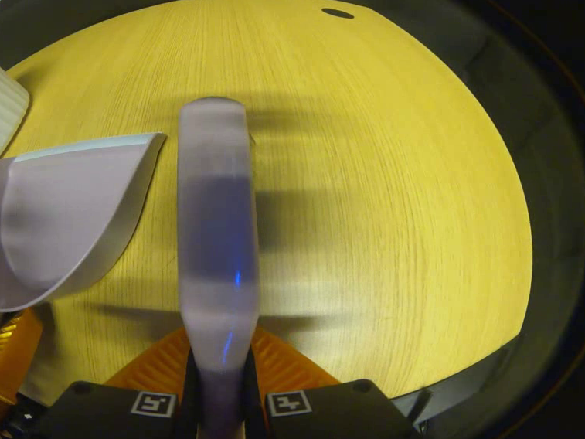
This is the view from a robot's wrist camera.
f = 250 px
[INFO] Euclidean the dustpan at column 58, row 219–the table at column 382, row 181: 25.4 centimeters
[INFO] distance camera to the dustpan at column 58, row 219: 12.9 centimeters
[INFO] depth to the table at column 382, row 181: 17.2 centimeters
